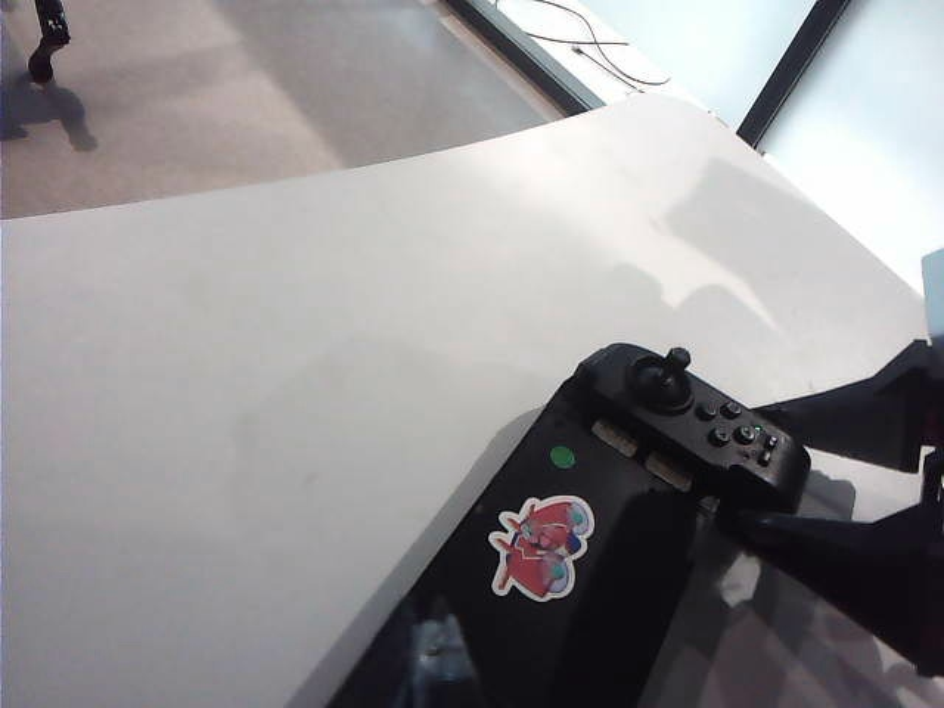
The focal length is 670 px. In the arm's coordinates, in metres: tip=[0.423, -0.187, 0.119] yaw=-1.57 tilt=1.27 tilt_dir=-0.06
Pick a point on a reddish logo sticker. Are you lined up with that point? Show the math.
Reddish logo sticker: pixel (542, 539)
Going straight down, the gripper lands: below the image
Error right in the image ≈ 0.056 m
Error up in the image ≈ 0.086 m
Image right, in the arm's axes = (cos(yaw), sin(yaw)) = (cos(-1.57), sin(-1.57)) = (0.001, -1.000)
Image up, in the arm's axes = (-sin(yaw), cos(yaw)) = (1.000, 0.001)
Move = error right × image right + error up × image up = 0.056 × (0.001, -1.000) + 0.086 × (1.000, 0.001) = (0.086, -0.056) m
Goal = tip + move = (0.423, -0.187) + (0.086, -0.056) = (0.509, -0.243) m
Distance to move = √(0.086² + (-0.056)²) = 0.103 m
Lined up (within 0.02 m)? 0.103 ≥ 0.02, so no
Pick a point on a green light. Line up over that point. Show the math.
Green light: pixel (562, 456)
Going straight down, the gripper lands: below the image
Error right in the image ≈ 0.066 m
Error up in the image ≈ 0.122 m
Image right, in the arm's axes = (cos(yaw), sin(yaw)) = (cos(-1.57), sin(-1.57)) = (0.001, -1.000)
Image up, in the arm's axes = (-sin(yaw), cos(yaw)) = (1.000, 0.001)
Move = error right × image right + error up × image up = 0.066 × (0.001, -1.000) + 0.122 × (1.000, 0.001) = (0.122, -0.066) m
Goal = tip + move = (0.423, -0.187) + (0.122, -0.066) = (0.545, -0.253) m
Distance to move = √(0.122² + (-0.066)²) = 0.139 m
Lined up to begin with (within 0.02 m)? 0.139 ≥ 0.02, so no
